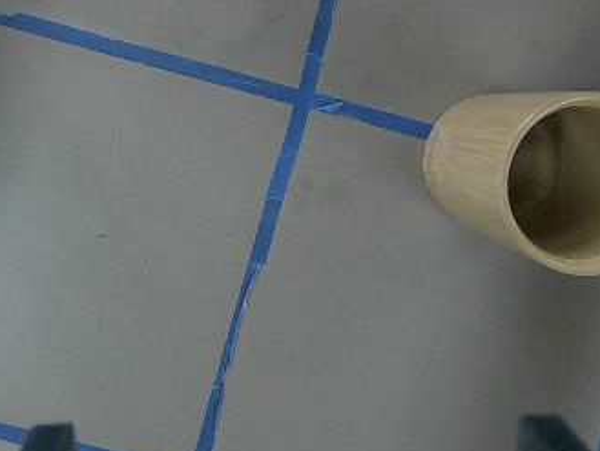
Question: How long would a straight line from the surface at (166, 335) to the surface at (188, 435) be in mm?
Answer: 63 mm.

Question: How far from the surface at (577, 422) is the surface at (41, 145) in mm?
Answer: 365 mm.

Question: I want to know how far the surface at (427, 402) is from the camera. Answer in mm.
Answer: 534 mm.

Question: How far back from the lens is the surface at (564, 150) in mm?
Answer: 495 mm.

